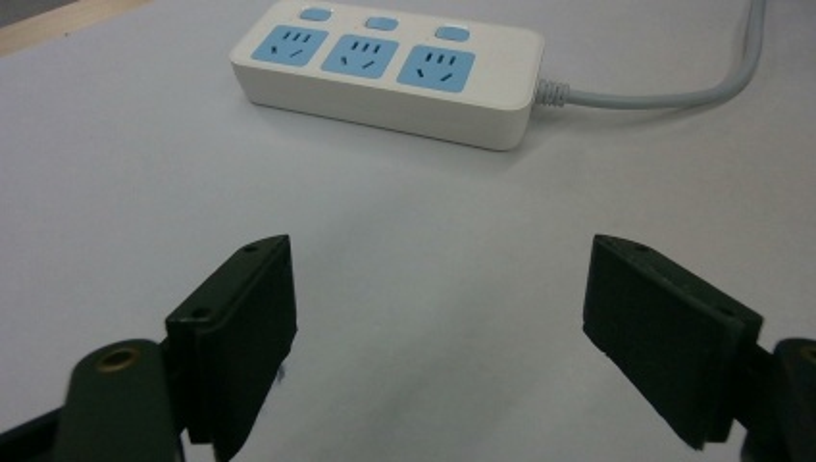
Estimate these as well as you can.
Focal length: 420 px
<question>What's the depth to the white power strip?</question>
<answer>21 cm.</answer>
